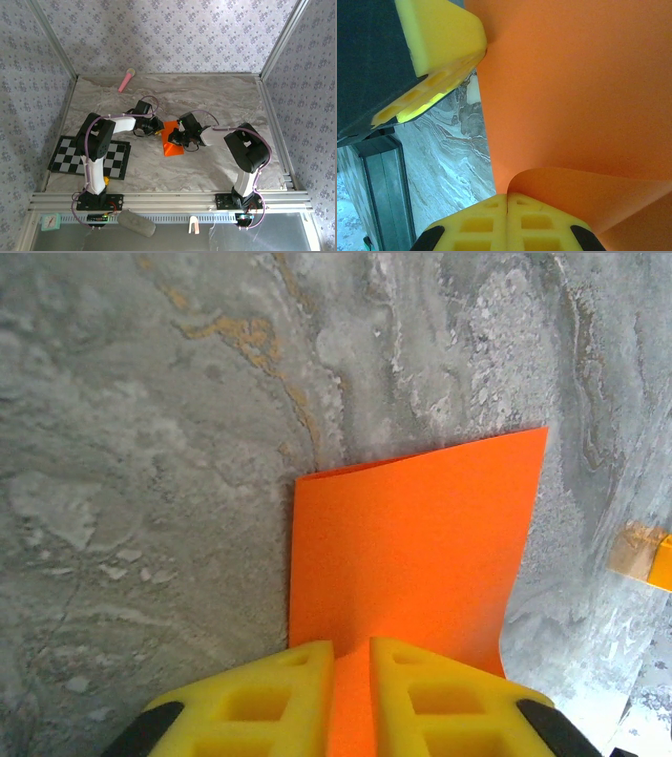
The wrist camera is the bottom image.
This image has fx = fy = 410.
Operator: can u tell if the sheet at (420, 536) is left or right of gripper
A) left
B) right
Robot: B) right
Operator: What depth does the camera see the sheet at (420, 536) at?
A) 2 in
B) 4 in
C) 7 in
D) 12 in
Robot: B) 4 in
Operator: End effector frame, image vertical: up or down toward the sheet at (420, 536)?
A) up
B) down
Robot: A) up
